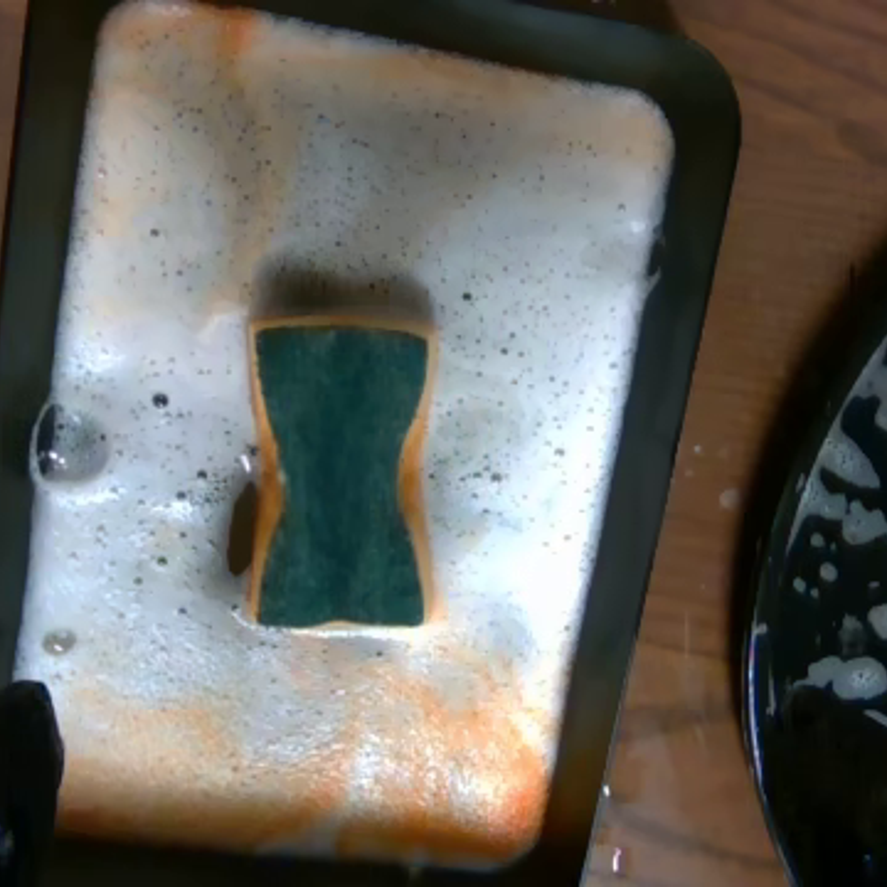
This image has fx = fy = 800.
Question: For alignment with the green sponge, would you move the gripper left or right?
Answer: Left.

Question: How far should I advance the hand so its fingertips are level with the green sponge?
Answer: 129 mm.

